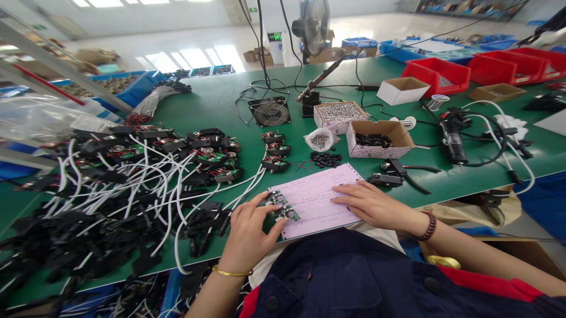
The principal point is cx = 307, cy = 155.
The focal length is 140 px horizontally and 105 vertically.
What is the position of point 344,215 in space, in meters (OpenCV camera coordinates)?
(0.083, 0.177, 0.319)

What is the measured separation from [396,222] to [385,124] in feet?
1.109

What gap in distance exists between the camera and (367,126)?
42.9cm

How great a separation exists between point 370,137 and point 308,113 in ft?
0.827

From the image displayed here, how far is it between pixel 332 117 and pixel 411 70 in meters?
0.531

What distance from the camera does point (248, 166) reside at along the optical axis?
42.0cm

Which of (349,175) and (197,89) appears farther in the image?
(197,89)

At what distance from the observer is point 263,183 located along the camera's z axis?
378mm

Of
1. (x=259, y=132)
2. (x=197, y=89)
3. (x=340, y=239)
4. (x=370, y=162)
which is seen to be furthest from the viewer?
(x=197, y=89)

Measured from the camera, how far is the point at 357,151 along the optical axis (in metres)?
0.378

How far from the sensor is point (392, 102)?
0.576 metres

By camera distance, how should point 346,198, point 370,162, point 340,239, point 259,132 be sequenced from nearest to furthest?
point 346,198 < point 340,239 < point 370,162 < point 259,132

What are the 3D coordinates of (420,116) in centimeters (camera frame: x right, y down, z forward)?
(45.0, -21.4, 57.0)

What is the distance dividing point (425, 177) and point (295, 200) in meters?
0.351

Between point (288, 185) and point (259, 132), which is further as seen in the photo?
point (259, 132)

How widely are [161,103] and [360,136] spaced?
95.8cm

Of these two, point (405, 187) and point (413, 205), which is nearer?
point (413, 205)

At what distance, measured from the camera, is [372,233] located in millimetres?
454

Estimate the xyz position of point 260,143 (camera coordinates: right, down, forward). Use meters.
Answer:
(-0.159, -0.061, 0.484)

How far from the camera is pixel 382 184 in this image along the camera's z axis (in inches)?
13.16

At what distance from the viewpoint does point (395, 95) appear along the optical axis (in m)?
0.551

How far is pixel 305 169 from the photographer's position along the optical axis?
405mm

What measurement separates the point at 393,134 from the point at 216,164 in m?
0.515
